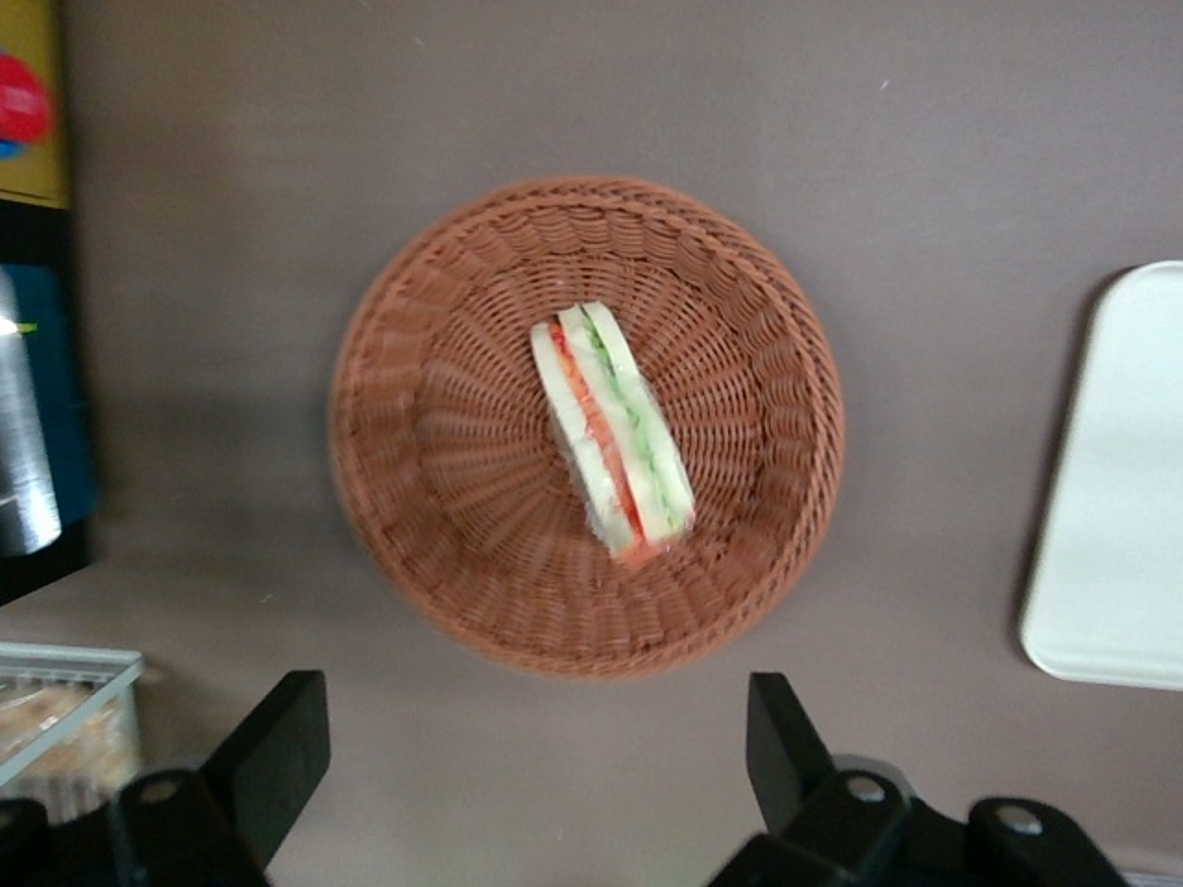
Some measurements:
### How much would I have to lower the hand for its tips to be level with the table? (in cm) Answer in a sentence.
I'd estimate 30.8 cm.

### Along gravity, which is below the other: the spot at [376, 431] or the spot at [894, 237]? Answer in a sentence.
It's the spot at [894, 237].

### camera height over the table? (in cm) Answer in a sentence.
The camera is at 45.2 cm.

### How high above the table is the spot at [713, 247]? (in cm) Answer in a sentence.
It's 6.0 cm up.

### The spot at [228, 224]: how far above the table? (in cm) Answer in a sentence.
It's 0.0 cm up.

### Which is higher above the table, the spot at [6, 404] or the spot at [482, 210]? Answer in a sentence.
The spot at [6, 404] is higher.

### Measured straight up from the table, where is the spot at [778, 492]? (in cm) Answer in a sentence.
Its height is 3.4 cm.

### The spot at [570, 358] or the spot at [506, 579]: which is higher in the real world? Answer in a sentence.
The spot at [570, 358] is higher.

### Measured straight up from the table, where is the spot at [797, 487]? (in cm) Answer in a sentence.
It's 4.6 cm up.

